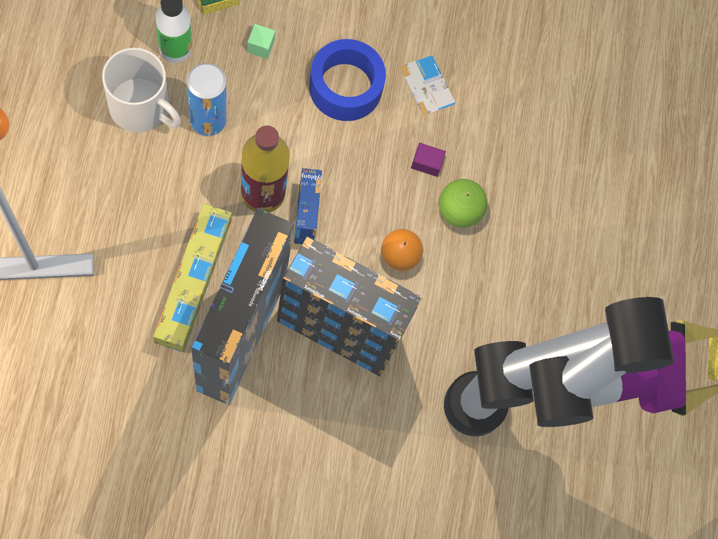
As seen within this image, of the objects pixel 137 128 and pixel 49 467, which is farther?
pixel 137 128

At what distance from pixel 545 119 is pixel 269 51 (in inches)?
16.64

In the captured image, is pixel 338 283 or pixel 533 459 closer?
pixel 338 283

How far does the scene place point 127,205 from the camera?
69.24 inches

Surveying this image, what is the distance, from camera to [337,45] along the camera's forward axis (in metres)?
1.812

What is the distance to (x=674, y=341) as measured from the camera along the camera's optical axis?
59.11 inches

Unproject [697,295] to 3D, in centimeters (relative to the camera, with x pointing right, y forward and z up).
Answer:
(49.0, 180.4, -3.7)

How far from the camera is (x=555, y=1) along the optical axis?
6.317ft

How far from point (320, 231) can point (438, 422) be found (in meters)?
0.319

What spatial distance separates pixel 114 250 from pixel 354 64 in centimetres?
45.1

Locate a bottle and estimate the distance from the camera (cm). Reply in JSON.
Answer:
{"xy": [174, 31], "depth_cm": 174.1}

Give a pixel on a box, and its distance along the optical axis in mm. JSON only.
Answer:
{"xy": [308, 205], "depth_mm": 1713}

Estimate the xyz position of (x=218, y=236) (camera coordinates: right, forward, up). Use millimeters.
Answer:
(-194, 1720, 45)

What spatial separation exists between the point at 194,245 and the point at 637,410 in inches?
25.88

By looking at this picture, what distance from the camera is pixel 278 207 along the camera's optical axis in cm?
177.9

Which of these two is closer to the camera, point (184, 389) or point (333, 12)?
point (184, 389)

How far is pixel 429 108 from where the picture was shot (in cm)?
184.9

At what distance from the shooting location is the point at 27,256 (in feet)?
5.403

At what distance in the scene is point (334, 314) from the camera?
1.561 meters
